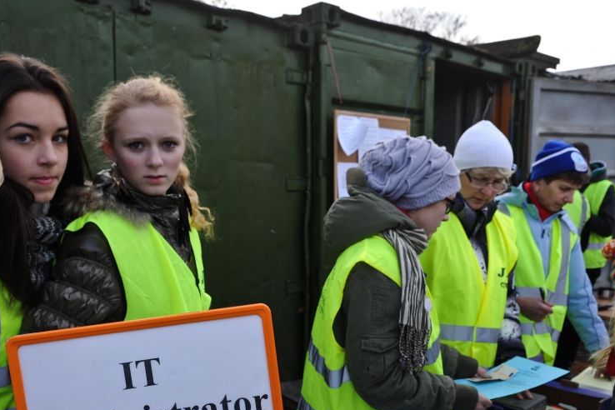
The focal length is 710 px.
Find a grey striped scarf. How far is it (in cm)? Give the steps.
Pixel: (412, 297)
Endpoints: (407, 228), (417, 368)
Apparent size = √((417 - 407)² + (368 - 228)²) = 140 px
Actual size ≈ 33.5 cm
Distance = focal length × actual size / apparent size = 710 × 33.5 / 140 = 169.9 cm
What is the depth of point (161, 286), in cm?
146.0
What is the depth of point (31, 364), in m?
1.21
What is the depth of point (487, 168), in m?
2.35
